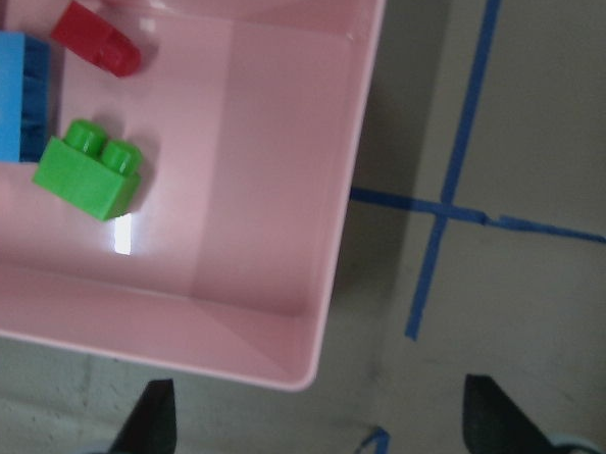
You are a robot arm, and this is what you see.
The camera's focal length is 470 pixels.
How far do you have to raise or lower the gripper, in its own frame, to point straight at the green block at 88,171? 7.0 cm up
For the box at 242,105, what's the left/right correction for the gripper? 4.3 cm left
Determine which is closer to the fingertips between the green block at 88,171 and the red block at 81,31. the green block
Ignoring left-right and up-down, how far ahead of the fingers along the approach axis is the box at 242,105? 21.8 cm
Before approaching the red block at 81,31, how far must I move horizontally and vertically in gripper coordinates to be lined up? 15.5 cm left, 16.9 cm up
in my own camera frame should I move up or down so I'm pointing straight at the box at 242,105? up
